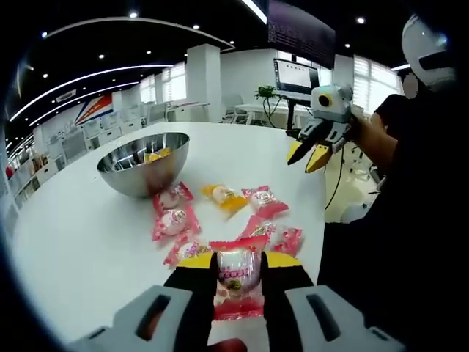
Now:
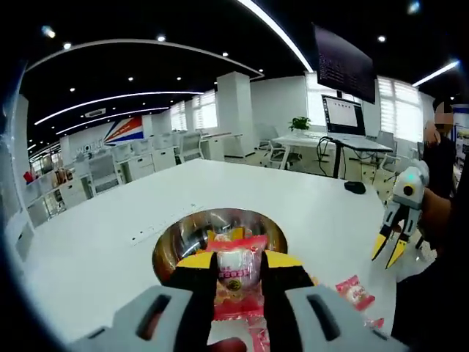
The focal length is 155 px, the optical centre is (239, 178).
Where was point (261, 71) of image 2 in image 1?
[232, 43]
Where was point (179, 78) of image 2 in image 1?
[149, 52]
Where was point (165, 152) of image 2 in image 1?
[133, 123]
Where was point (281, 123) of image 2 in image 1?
[247, 92]
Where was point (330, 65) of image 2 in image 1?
[280, 31]
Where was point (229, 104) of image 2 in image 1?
[198, 75]
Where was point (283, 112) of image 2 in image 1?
[251, 82]
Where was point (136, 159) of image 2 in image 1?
[106, 133]
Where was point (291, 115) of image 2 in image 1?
[257, 84]
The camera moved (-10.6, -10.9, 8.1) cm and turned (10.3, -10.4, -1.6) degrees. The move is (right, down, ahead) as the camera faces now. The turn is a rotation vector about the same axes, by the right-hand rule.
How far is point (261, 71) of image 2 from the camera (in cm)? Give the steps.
In image 1: (232, 43)
Lens distortion: too large to triangulate
Depth by eye ~ 378.6 cm
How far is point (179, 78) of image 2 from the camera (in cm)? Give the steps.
In image 1: (149, 52)
Lens distortion: too large to triangulate
Depth by eye ~ 368.7 cm
